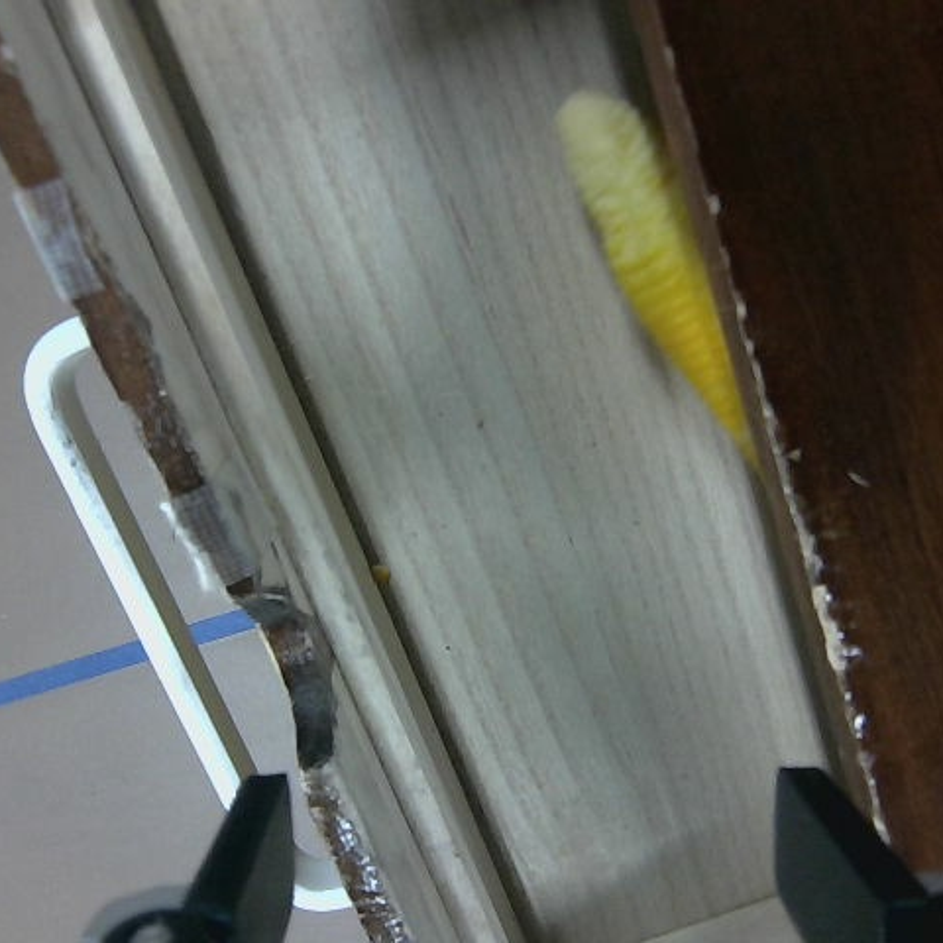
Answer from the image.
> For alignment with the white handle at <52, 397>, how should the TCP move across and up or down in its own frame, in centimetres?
The gripper should go 10.5 centimetres to the left and 6.9 centimetres up.
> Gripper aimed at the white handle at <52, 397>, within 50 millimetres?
no
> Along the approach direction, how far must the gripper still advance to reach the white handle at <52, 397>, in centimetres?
The white handle at <52, 397>: 5.5 centimetres.
